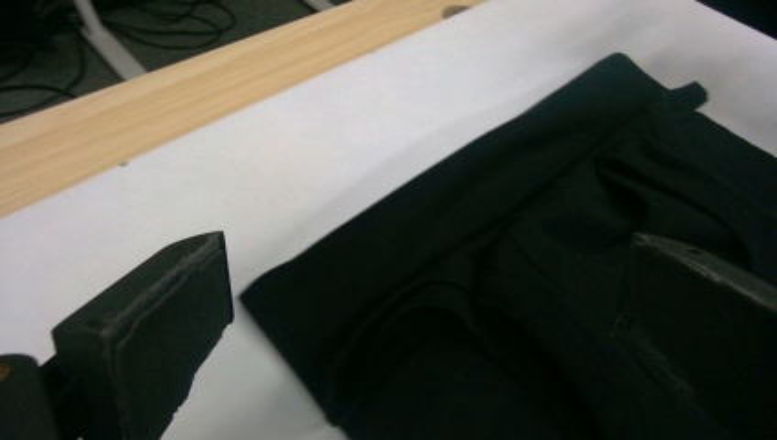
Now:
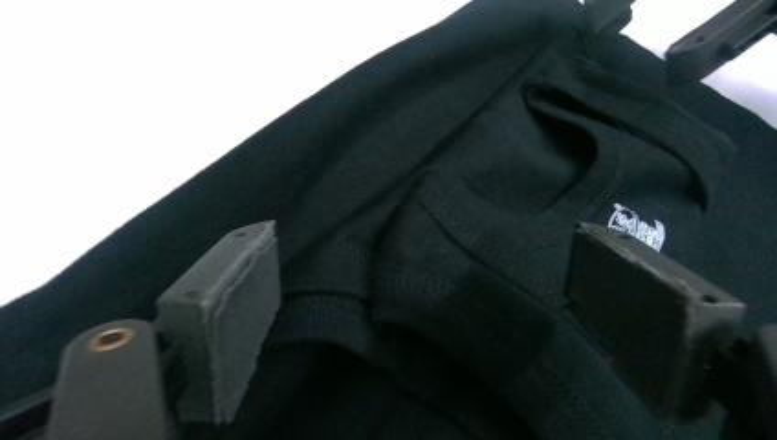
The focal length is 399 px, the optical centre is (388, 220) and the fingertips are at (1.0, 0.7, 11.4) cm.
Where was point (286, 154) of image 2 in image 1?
[424, 199]
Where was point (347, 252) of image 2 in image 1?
[462, 262]
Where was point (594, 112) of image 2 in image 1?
[653, 185]
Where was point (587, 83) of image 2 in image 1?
[650, 161]
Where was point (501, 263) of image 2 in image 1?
[562, 279]
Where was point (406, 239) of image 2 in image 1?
[500, 257]
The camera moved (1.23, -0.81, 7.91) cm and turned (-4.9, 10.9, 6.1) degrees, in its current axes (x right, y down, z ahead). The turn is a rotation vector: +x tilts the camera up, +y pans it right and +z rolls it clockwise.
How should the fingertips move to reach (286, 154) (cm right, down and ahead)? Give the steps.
Match in image 1: (424, 199)
Lens distortion: small
Corrected for the turn = (424, 199) rotated by (4.9, -10.9, -6.1) degrees = (344, 165)
Shift in x = 344 - 286 = 58 px
Pixels from centre = 344 - 388 = -44 px
Depth = (focal length * move right - pixels from centre * move ahead) / shift = (399 * 1.23 - (-44) * 7.91) / 58 = (490.77 - (-348.04)) / 58 = 838.81 / 58 = 14.5 cm
Right of the camera = (x - centre x) * depth / focal length = (286 - 388) * 14.5 / 399 = -3.7 cm
Down from the camera = (y - centre y) * depth / focal length = (154 - 220) * 14.5 / 399 = -2.4 cm
Offset = (right, down, depth) - fingertips = (-3.7, -2.4, 14.5) - (1.0, 0.7, 11.4) = (-4.7, -3.1, 3.1) cm
Between the fingers? no
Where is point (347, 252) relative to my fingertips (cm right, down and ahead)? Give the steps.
Match in image 1: (462, 262)
Lens distortion: small
Corrected for the turn = (462, 262) rotated by (4.9, -10.9, -6.1) degrees = (387, 223)
Shift in x = 387 - 347 = 40 px
Pixels from centre = 387 - 388 = -1 px
Depth = (focal length * move right - pixels from centre * move ahead) / shift = (399 * 1.23 - (-1) * 7.91) / 40 = (490.77 - (-7.91)) / 40 = 498.68 / 40 = 12.5 cm
Right of the camera = (x - centre x) * depth / focal length = (347 - 388) * 12.5 / 399 = -1.3 cm
Down from the camera = (y - centre y) * depth / focal length = (252 - 220) * 12.5 / 399 = 1.0 cm
Offset = (right, down, depth) - fingertips = (-1.3, 1.0, 12.5) - (1.0, 0.7, 11.4) = (-2.3, 0.3, 1.1) cm
Between the fingers? maybe
